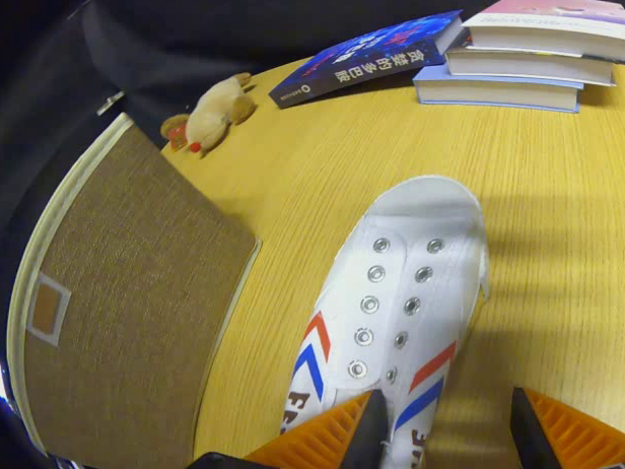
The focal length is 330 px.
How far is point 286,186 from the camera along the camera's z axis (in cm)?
33.7

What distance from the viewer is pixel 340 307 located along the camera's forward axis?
167 millimetres

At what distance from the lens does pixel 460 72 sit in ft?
0.881

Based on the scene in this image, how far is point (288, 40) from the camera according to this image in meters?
0.703

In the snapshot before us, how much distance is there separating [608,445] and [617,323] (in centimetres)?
9.9

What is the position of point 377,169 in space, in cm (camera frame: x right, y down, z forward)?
(5.4, -6.6, 28.5)

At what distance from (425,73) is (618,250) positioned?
0.900 feet

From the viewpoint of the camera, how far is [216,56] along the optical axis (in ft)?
2.742

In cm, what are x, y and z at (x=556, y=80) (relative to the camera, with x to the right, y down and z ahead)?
(19.5, -17.0, 21.0)

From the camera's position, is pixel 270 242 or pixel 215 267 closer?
pixel 215 267

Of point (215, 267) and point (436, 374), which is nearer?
point (436, 374)

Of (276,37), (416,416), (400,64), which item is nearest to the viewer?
(416,416)

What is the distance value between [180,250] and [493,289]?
8.63 inches

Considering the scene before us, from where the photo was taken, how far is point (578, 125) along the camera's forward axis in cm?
20.7

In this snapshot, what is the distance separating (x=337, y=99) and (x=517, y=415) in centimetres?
44.0

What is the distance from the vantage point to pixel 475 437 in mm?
124

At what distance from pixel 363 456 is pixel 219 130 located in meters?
0.540

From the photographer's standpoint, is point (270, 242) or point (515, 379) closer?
point (515, 379)

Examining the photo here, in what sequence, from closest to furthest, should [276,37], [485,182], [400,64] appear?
[485,182]
[400,64]
[276,37]

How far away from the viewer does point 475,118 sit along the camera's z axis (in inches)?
10.66

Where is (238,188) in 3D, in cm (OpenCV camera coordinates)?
(-9.1, -6.1, 38.9)

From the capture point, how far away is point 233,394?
8.78 inches

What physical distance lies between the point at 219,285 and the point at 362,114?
0.258 m
